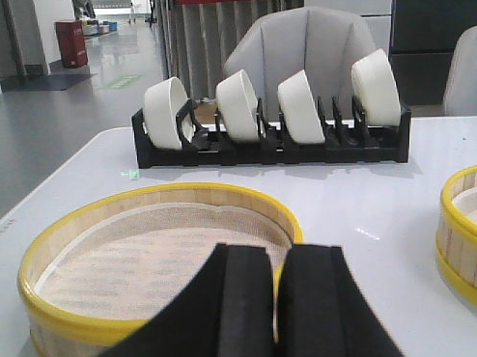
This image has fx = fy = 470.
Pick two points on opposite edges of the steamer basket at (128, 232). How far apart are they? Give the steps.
Physical size: about 21.8 cm
Edges: (27, 308), (277, 201)
Size in the image = sqrt((277 - 27)^2 + (308 - 201)^2) = 272 px
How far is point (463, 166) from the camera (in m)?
0.68
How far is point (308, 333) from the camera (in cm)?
8.1
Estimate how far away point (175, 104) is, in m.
0.71
